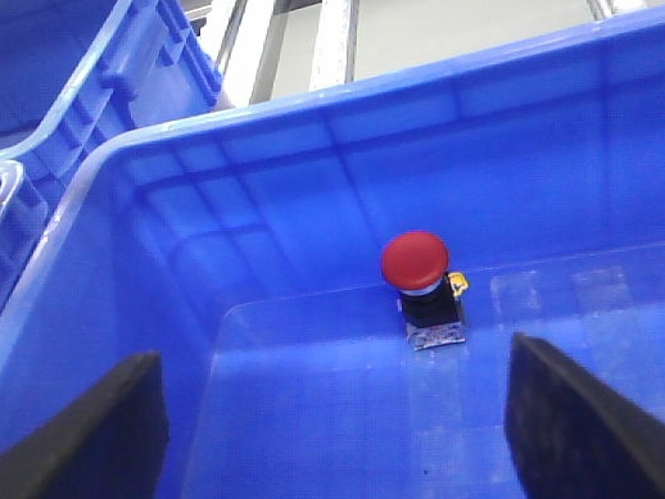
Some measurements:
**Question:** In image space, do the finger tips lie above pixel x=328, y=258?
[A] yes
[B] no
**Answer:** [B]

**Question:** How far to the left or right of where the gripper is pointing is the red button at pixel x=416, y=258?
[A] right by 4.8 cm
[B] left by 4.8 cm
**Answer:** [A]

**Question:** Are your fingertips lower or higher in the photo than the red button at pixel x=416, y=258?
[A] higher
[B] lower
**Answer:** [B]

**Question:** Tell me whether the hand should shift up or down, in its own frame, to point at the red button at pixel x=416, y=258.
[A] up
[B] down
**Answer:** [B]

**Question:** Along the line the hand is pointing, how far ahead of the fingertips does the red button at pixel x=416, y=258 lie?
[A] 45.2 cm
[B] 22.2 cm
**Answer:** [B]

